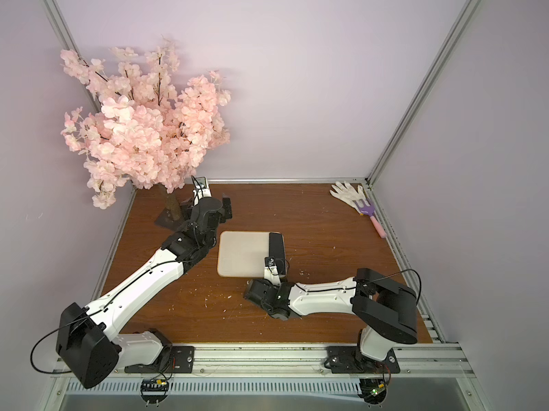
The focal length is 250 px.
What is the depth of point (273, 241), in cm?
100.9
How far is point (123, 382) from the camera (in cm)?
72.4
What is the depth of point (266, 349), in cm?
78.1
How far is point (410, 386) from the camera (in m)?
0.709
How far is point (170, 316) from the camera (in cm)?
84.3
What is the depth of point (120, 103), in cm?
49.4
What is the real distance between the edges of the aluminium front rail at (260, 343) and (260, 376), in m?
0.086
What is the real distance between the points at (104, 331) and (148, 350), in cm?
24.1
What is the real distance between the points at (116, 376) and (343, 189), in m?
1.142
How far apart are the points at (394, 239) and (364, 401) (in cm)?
64.1
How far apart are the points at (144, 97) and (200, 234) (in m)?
0.487
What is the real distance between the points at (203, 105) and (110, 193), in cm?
37.7
